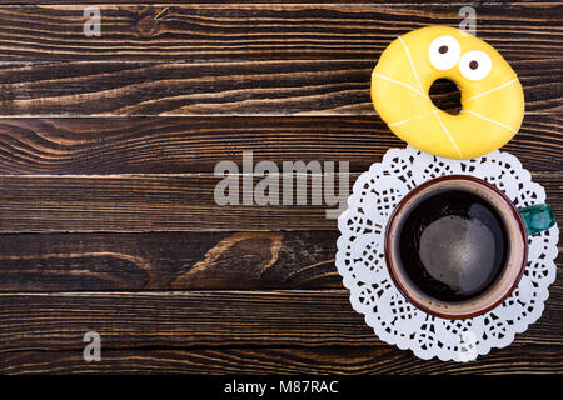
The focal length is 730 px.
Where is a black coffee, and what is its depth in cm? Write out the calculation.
Pixel: (452, 245)
Endpoints: (447, 190), (458, 300)
Span in the image = √((458 - 447)² + (300 - 190)²) = 111 px
True span ≈ 7.0 cm
Distance = focal length · true span / span in the image = 730 · 7.0 / 111 = 46.0 cm
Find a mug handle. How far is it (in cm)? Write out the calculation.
Pixel: (537, 218)
Endpoints: (522, 218), (554, 218)
Span in the image = 554 - 522 = 32 px
True span ≈ 1.9 cm
Distance = focal length · true span / span in the image = 730 · 1.9 / 32 = 43.3 cm
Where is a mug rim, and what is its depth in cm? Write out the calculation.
Pixel: (504, 266)
Endpoints: (384, 236), (527, 260)
Span in the image = √((527 - 384)² + (260 - 236)²) = 145 px
True span ≈ 8.9 cm
Distance = focal length · true span / span in the image = 730 · 8.9 / 145 = 44.8 cm
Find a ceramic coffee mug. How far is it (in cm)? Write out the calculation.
Pixel: (459, 245)
Endpoints: (389, 270), (552, 213)
Span in the image = √((552 - 389)² + (270 - 213)²) = 173 px
True span ≈ 10.8 cm
Distance = focal length · true span / span in the image = 730 · 10.8 / 173 = 45.6 cm
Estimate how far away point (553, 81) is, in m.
0.496
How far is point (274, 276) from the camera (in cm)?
49.5
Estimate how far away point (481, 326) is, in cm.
47.7
